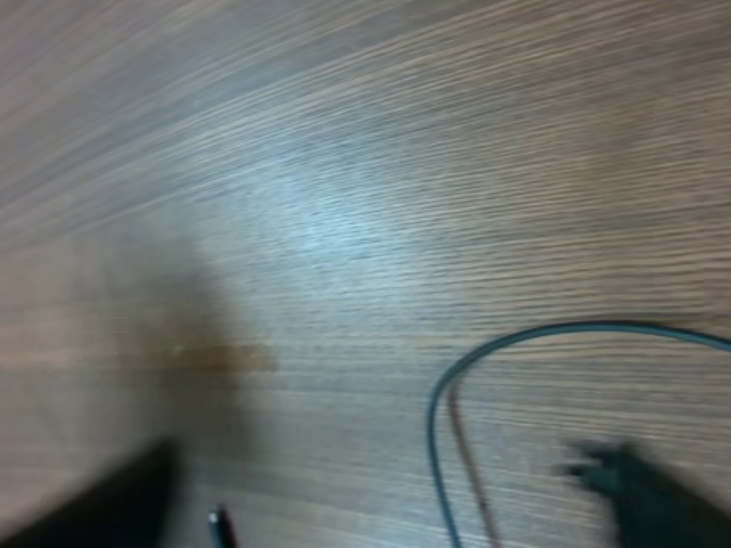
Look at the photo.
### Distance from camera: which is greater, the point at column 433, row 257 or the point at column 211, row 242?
The point at column 211, row 242.

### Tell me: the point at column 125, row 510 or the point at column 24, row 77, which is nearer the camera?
The point at column 125, row 510.

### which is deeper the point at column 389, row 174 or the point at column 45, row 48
The point at column 45, row 48.

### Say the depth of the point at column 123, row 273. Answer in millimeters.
366 mm.

